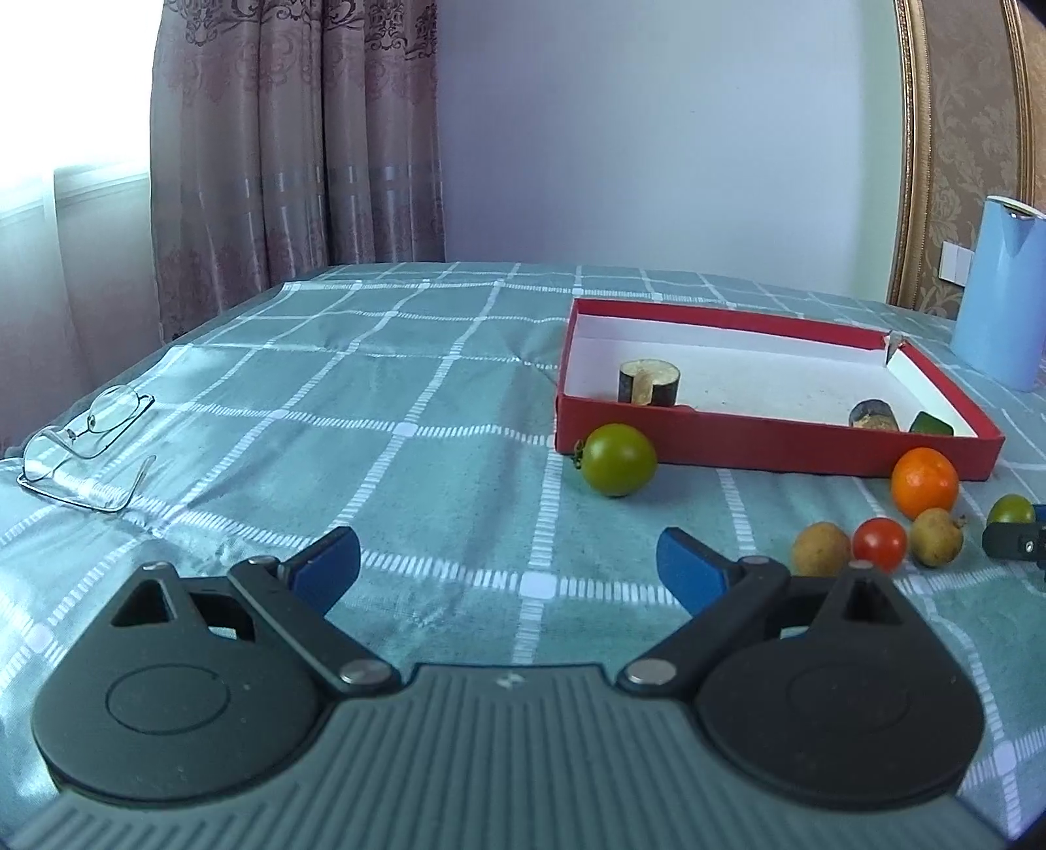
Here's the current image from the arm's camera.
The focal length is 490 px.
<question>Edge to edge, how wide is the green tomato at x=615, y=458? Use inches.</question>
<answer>about 1.3 in</answer>
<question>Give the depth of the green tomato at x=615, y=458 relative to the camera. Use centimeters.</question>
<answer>about 21.3 cm</answer>
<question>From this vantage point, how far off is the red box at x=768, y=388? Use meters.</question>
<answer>about 0.326 m</answer>
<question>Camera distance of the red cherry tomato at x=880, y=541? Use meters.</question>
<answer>about 0.161 m</answer>
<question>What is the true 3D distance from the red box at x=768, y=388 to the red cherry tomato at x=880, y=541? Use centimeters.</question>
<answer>about 18.3 cm</answer>
